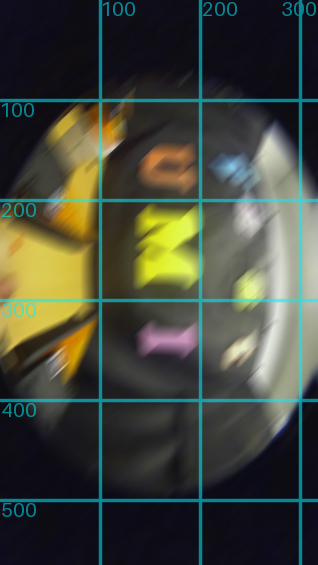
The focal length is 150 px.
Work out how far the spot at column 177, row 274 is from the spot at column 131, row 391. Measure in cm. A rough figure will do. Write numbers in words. Seventy-five centimetres.
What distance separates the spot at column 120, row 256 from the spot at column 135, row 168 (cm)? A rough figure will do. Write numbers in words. Fifty-four centimetres.
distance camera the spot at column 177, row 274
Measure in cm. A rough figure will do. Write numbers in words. Sixty-eight centimetres.
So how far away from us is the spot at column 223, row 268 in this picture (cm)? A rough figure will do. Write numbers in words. Seventy centimetres.
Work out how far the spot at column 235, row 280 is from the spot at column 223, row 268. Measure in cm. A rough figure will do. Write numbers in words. Eleven centimetres.
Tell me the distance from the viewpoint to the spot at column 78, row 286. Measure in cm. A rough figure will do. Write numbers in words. Sixty-three centimetres.
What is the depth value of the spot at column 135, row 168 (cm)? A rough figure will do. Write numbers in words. Sixty-three centimetres.
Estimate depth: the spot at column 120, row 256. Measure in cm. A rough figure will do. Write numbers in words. Sixty-eight centimetres.
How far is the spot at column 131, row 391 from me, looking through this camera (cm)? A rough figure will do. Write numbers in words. Sixty-seven centimetres.
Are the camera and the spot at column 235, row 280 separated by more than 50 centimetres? Yep.
